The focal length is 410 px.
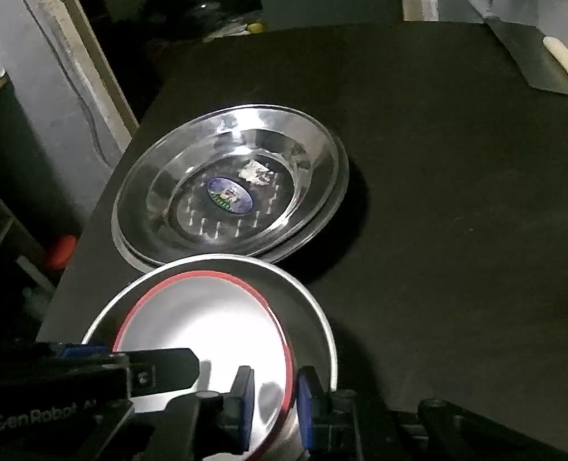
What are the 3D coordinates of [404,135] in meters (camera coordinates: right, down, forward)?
(0.098, -0.079, 0.324)

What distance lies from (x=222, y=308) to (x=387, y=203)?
0.488ft

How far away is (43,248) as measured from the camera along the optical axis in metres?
1.204

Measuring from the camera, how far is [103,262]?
0.970 feet

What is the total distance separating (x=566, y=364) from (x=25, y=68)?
44.40 inches

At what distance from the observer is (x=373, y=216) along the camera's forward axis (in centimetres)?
27.3

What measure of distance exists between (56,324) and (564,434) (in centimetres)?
33.4

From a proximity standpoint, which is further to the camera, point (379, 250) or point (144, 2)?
point (144, 2)

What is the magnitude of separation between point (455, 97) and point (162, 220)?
281 mm

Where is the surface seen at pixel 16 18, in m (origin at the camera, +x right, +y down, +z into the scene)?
(-0.609, -0.514, 0.714)

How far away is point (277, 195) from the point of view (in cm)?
28.7

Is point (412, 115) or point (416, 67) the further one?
point (416, 67)

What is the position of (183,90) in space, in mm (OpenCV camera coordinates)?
(-115, -166, 454)

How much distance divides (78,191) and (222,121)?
3.294 feet

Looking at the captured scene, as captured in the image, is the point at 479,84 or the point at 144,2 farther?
the point at 144,2

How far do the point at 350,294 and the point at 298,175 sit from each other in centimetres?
9.7

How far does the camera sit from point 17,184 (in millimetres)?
1106

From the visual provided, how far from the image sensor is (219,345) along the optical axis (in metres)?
0.178

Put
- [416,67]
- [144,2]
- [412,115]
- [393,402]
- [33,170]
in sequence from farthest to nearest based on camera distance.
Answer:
[144,2] > [33,170] > [416,67] > [412,115] > [393,402]

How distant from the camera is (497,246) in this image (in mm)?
237

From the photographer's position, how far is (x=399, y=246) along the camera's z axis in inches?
9.93

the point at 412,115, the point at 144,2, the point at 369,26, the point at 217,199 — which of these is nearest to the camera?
the point at 217,199

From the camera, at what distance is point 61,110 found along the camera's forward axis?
92.3 centimetres
